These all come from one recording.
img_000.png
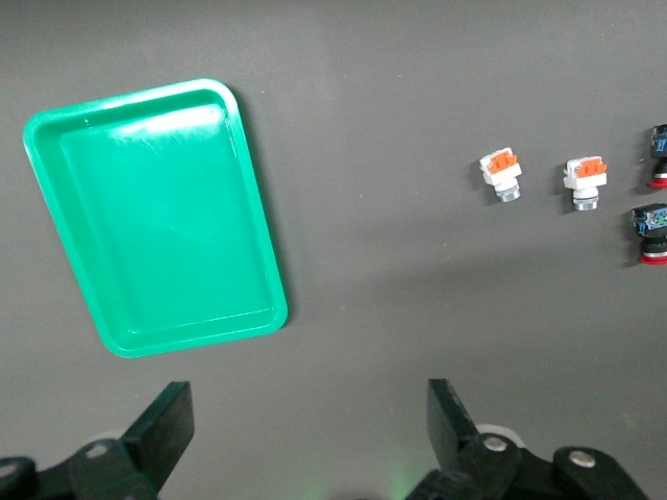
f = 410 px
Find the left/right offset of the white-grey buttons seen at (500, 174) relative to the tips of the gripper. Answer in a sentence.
Lining my fingers up with the white-grey buttons seen at (500, 174) takes a sideways move of 8.2in to the right.
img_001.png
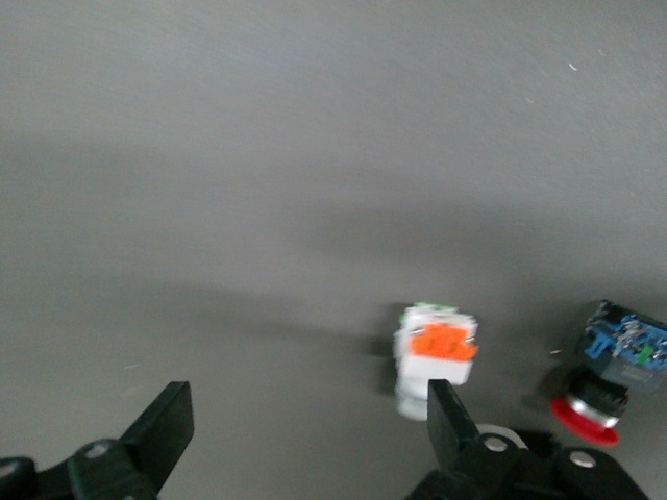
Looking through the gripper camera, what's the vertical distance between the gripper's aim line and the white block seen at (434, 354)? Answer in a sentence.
To line the gripper up with the white block seen at (434, 354) in its own frame, it must move 0.1in up.
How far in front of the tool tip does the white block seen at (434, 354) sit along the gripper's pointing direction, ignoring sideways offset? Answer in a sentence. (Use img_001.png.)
The forward distance from the fingertips along the tool axis to the white block seen at (434, 354) is 2.2in.
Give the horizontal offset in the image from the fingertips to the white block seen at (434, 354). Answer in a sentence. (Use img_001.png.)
With respect to the gripper tips, the lateral displacement of the white block seen at (434, 354) is 2.5in to the right.
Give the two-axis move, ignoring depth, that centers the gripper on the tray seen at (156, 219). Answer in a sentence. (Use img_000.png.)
To line the gripper up with the tray seen at (156, 219), it should move 9.0in to the left and 3.0in up.
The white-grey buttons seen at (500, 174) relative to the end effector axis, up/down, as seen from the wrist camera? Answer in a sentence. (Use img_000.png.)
In the wrist camera image, the vertical offset of the white-grey buttons seen at (500, 174) from the gripper's pointing line is 5.1in up.
